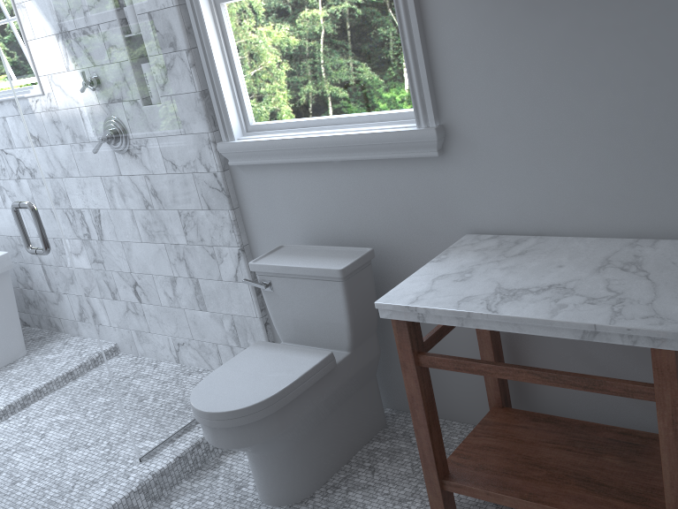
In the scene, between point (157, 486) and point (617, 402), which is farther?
point (157, 486)

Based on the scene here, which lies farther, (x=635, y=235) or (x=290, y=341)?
(x=290, y=341)

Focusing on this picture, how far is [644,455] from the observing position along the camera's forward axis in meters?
2.24

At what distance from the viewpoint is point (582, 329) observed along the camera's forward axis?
5.92 ft

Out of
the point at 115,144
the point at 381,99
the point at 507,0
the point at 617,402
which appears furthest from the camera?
the point at 381,99

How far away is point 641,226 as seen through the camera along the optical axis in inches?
86.7

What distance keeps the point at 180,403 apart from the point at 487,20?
12.2 ft

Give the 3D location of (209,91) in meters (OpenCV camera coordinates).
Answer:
(-0.50, -0.63, 3.03)

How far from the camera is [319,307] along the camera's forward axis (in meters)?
2.76

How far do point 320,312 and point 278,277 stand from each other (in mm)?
208

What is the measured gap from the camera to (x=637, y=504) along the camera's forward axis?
6.76 feet

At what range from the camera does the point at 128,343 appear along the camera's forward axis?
5623mm

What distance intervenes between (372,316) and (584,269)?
92 cm

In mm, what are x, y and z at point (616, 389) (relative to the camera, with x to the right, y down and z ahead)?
(664, 323, 1859)

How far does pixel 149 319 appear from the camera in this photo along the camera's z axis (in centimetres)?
558

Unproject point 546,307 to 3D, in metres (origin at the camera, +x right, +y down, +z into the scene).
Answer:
(0.51, 0.13, 1.92)

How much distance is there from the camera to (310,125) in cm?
287

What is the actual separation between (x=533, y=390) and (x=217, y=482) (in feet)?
3.91

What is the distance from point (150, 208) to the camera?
5.58 metres

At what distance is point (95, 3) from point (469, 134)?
438 centimetres

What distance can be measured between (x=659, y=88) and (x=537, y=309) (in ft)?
2.23

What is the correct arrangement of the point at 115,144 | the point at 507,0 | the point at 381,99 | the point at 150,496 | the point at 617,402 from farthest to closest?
the point at 381,99, the point at 115,144, the point at 150,496, the point at 617,402, the point at 507,0

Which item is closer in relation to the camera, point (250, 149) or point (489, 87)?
point (489, 87)
